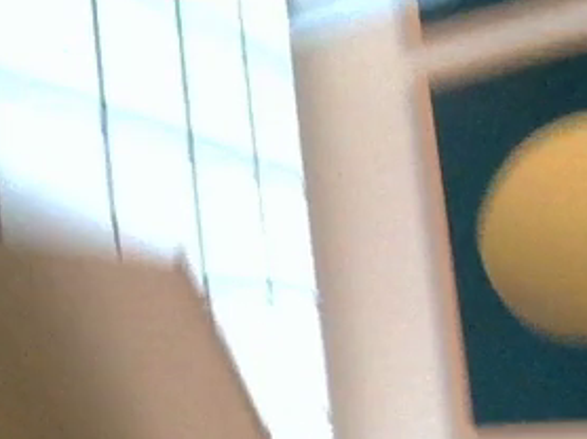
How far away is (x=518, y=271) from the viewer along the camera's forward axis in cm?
73.5

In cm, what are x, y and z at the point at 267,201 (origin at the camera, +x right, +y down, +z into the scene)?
(-2.3, -1.4, 69.2)

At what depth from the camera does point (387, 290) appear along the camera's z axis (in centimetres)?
76.9

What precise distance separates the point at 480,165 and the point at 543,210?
0.213ft

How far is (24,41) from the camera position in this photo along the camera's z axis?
0.446 meters

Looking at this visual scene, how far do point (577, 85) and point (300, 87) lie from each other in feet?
0.764

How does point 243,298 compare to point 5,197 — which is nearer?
point 5,197

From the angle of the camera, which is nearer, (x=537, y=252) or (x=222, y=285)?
(x=222, y=285)

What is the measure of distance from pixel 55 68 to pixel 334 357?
40.0 cm

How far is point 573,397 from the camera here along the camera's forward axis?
0.706 metres

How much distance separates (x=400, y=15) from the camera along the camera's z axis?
2.625 ft

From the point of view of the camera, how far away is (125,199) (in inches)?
19.93

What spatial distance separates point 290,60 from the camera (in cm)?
78.2

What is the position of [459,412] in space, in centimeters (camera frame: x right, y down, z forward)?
(14.1, 16.7, 73.4)

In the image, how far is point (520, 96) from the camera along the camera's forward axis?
2.473 feet

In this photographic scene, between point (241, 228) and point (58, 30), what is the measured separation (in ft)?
0.729

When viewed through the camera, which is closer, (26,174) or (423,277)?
(26,174)

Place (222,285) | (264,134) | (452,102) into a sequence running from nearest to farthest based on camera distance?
(222,285), (264,134), (452,102)

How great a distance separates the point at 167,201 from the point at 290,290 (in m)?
0.186

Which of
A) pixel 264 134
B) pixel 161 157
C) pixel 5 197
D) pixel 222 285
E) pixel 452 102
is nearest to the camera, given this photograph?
pixel 5 197

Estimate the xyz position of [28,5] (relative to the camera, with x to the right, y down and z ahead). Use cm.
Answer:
(-14.4, -11.6, 45.4)

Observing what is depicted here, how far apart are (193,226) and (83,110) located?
4.99 inches

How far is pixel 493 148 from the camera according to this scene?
75.6 centimetres
